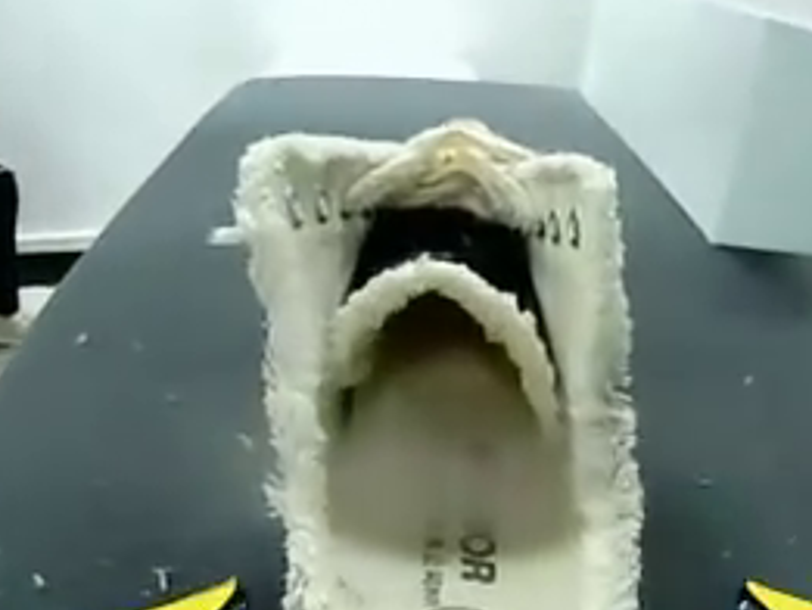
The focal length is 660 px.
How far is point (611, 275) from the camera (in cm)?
13.8
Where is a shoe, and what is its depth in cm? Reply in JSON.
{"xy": [437, 275], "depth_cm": 14.6}
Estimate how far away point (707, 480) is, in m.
0.217
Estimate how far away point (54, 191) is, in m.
1.491
